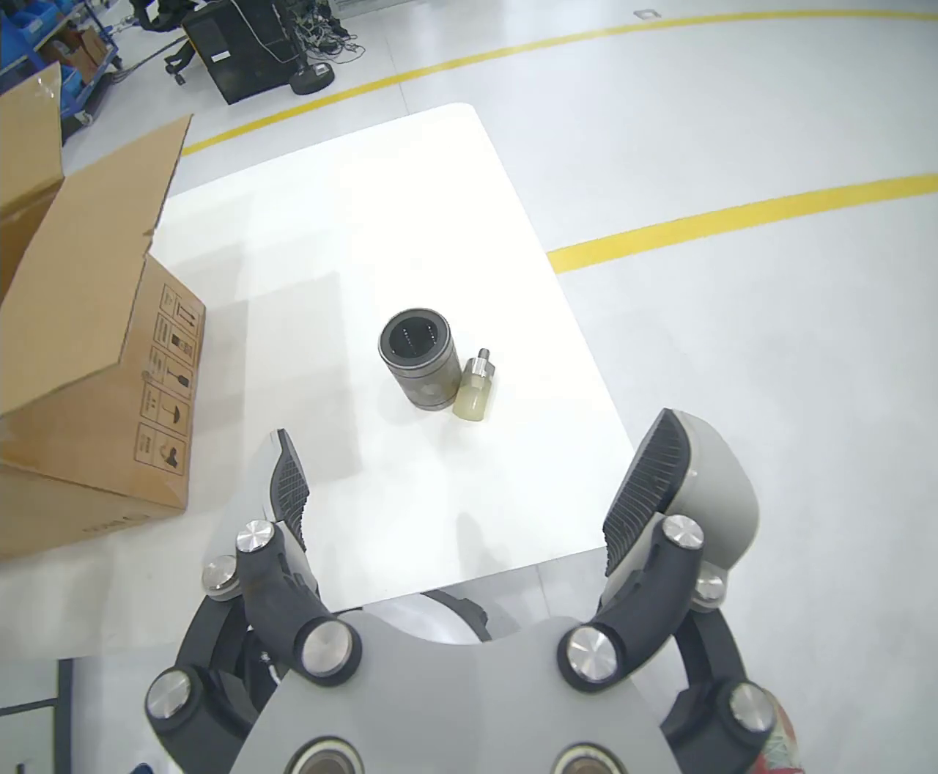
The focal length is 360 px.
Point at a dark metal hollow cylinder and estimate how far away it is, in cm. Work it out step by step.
Location: (415, 345)
Opposite edges: (394, 377), (452, 341)
Span in the image = √((452 − 394)² + (377 − 341)²) = 68 px
True span ≈ 4.8 cm
Distance from the camera = focal length × true span ÷ span in the image = 360 × 4.8 ÷ 68 = 25.4 cm
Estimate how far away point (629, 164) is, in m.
1.334
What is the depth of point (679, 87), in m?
1.496
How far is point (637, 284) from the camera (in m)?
1.099
